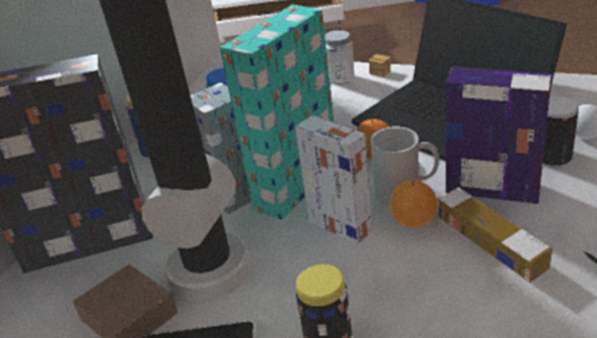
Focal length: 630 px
Of the mug at column 397, row 162 and the jar at column 325, row 319, the one with the larger depth is the mug.
Of the spot at column 432, row 66 and the box at column 125, row 307, the lower depth value goes to the box at column 125, row 307.
The depth of the spot at column 348, row 240 is 100.9 cm.
The camera is separated from the spot at column 254, row 221 by 108.1 cm.
The picture puts the spot at column 31, row 89 at a depth of 90.3 cm.
